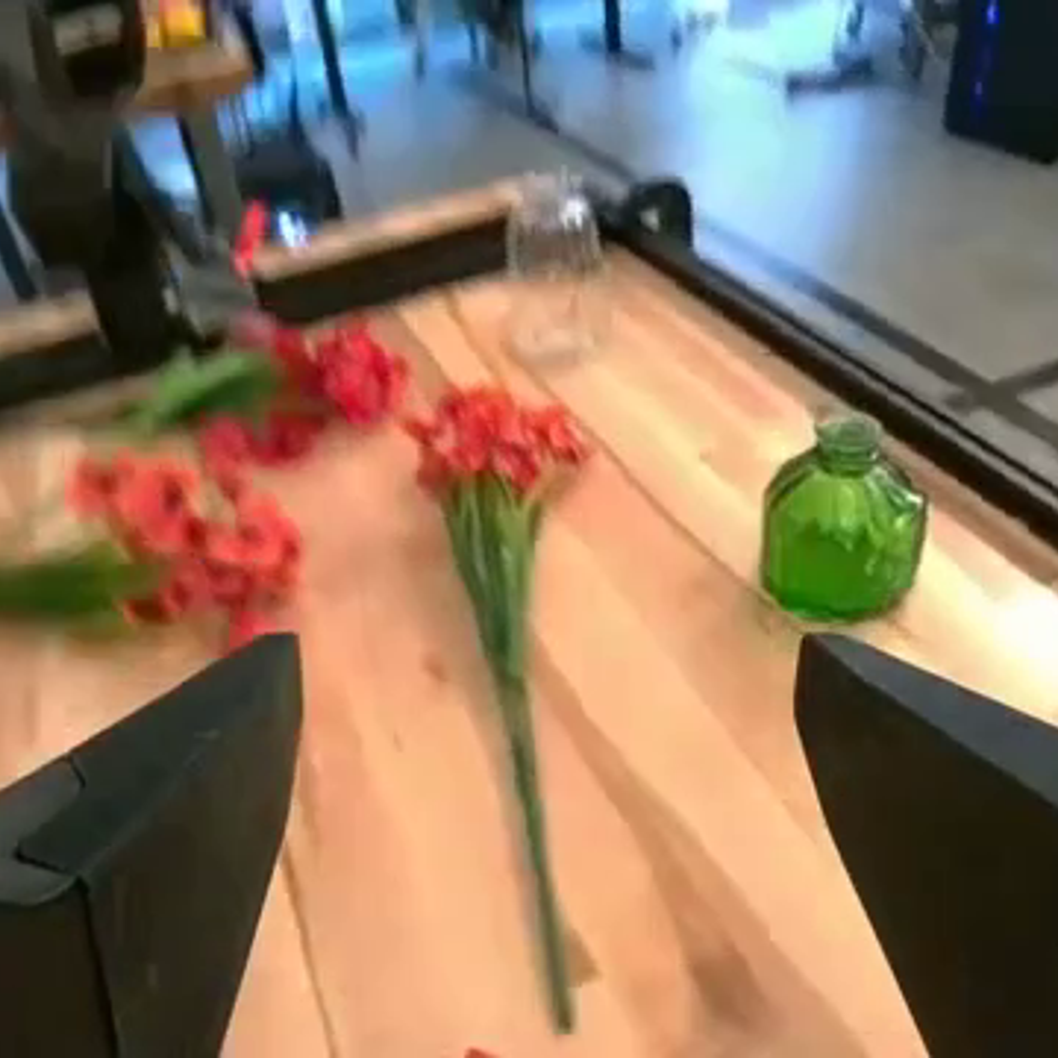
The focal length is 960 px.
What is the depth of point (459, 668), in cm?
38.2
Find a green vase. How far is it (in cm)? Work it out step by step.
Pixel: (844, 504)
Edges: (765, 518), (927, 518)
Span in the image = 927 − 765 = 162 px
Physical span ≈ 5.9 cm
Depth = focal length × physical span / span in the image = 960 × 5.9 / 162 = 35.0 cm
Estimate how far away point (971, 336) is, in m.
2.017
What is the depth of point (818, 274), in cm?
228.0
